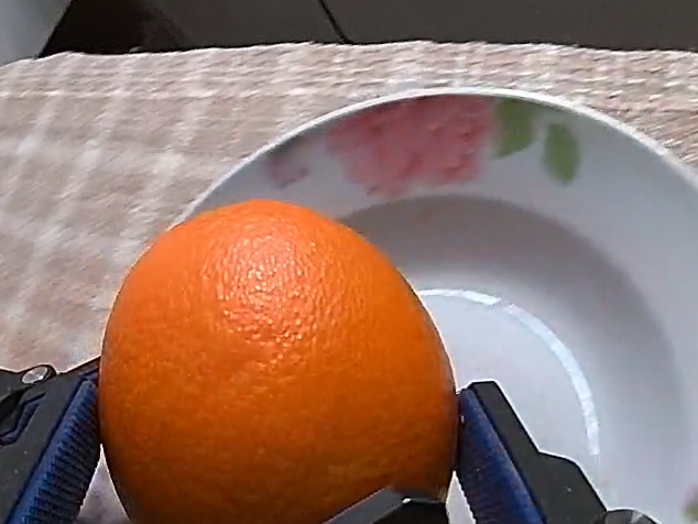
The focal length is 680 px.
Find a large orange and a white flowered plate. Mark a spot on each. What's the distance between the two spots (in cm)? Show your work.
Large orange: pixel (274, 373), depth ≈ 9.4 cm
White flowered plate: pixel (580, 273), depth ≈ 15.0 cm
Offset in the image plane ≈ 7.4 cm
Depth offset = 15.0 − 9.4 = 5.6 cm
Total distance = √(offset in the image plane² + depth offset²) = √(7.4² + 5.6²) = 9.3 cm
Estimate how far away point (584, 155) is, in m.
0.148
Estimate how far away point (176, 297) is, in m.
0.104
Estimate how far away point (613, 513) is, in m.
0.073
